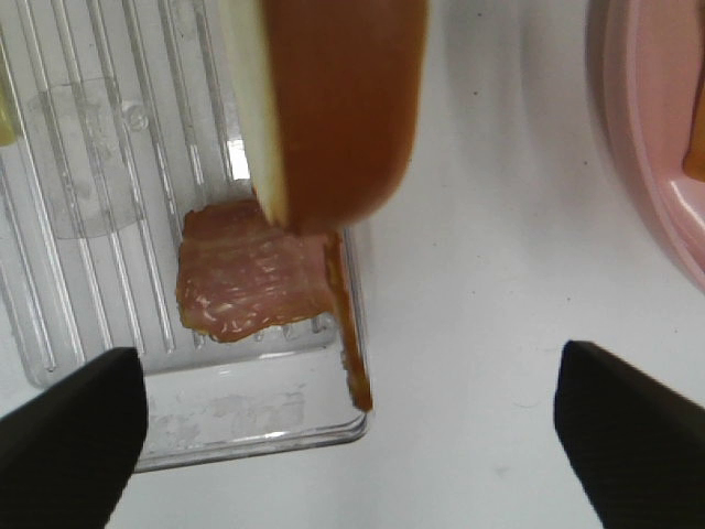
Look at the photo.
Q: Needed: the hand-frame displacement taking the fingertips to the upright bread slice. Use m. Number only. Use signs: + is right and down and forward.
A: 0.00, -0.07, -0.04
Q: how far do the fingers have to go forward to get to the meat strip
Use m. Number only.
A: 0.06
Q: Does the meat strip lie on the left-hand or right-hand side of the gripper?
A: left
